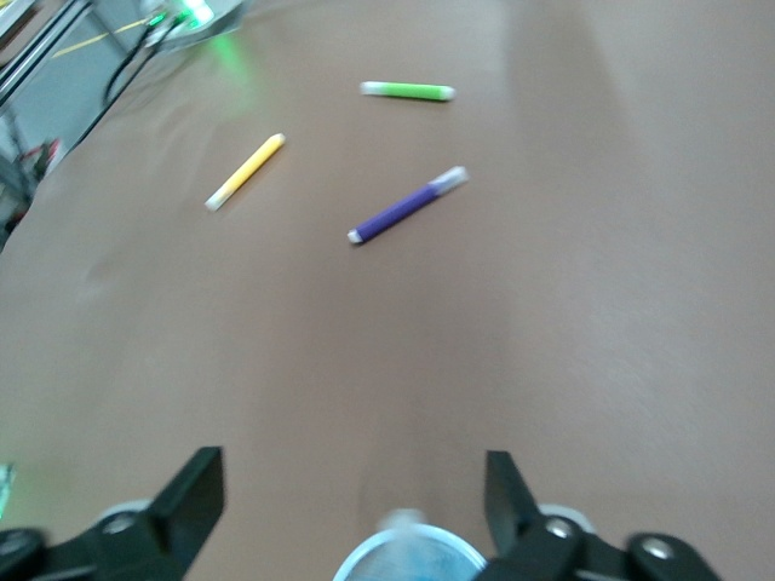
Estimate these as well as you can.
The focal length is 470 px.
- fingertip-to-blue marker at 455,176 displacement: right by 0.080 m, up by 0.140 m, forward by 0.326 m
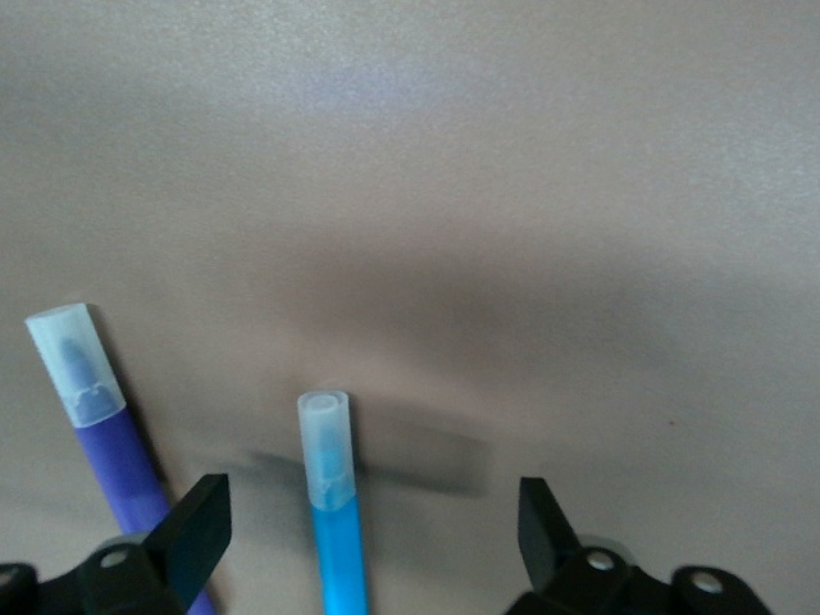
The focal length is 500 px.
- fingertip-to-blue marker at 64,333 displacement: left by 0.093 m, up by 0.054 m, back by 0.011 m
